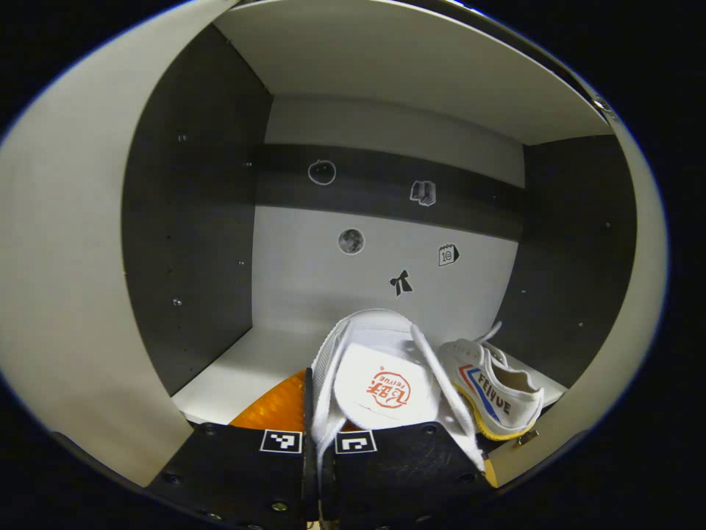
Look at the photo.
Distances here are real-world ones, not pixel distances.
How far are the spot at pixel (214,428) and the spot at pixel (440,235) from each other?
~403 millimetres
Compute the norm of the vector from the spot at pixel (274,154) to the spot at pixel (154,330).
~326 millimetres
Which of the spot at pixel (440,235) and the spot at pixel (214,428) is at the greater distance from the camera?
the spot at pixel (440,235)
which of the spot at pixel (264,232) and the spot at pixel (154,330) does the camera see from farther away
the spot at pixel (264,232)
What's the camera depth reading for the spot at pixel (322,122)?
~308 millimetres
